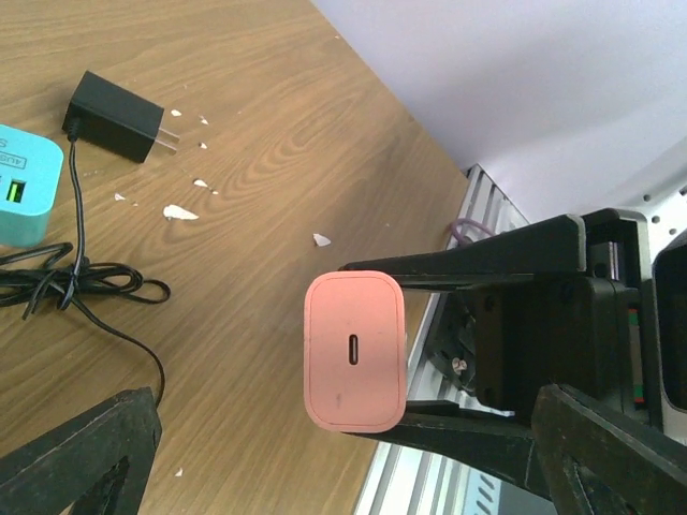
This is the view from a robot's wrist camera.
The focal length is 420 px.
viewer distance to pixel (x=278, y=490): 23.8 cm
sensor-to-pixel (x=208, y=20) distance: 40.1 cm
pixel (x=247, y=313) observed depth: 27.9 cm
